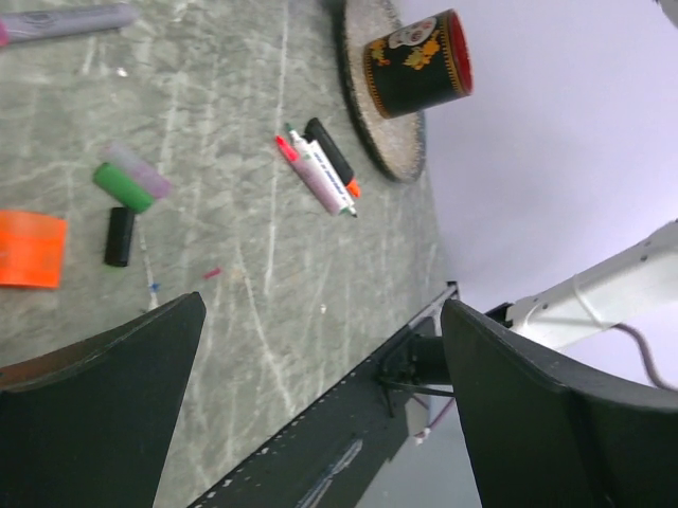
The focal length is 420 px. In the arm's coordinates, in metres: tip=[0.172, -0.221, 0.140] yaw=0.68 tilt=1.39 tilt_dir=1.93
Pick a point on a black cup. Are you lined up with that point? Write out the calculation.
Black cup: at (413, 64)
Going straight down, the gripper lands at: (105, 327)
Error right in the picture ≈ 0.257 m
Error up in the picture ≈ 0.341 m
Picture right, in the arm's axes = (cos(yaw), sin(yaw)) = (cos(0.68), sin(0.68)) = (0.778, 0.629)
Picture up, in the arm's axes = (-sin(yaw), cos(yaw)) = (-0.629, 0.778)
Move = error right * picture right + error up * picture up = 0.257 * (0.778, 0.629) + 0.341 * (-0.629, 0.778) = (-0.015, 0.427) m
Goal = tip + move = (0.172, -0.221) + (-0.015, 0.427) = (0.157, 0.206) m
Distance to move = sqrt((-0.015)^2 + 0.427^2) = 0.427 m
Lined up (within 0.02 m)? 0.427 >= 0.02, so no
